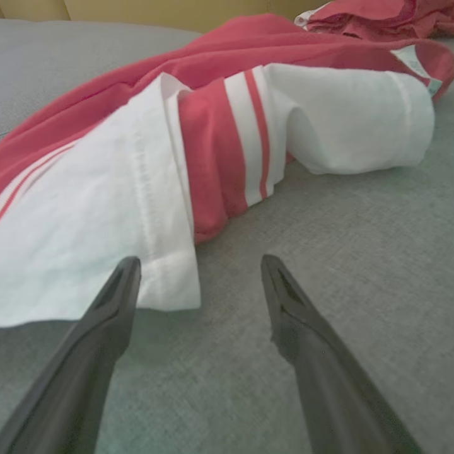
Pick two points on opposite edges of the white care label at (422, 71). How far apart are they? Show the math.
Physical size ~ 3.5 cm
Edge pixels: (402, 48), (438, 88)
Size in pixels = sqrt((438 - 402)**2 + (88 - 48)**2) = 54 px
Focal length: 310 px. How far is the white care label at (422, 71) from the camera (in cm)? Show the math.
Depth = focal length * physical size / size in pixels = 310 * 3.5 / 54 = 20.1 cm
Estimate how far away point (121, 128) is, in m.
0.124
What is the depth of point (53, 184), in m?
0.125
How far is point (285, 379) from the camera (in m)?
0.108
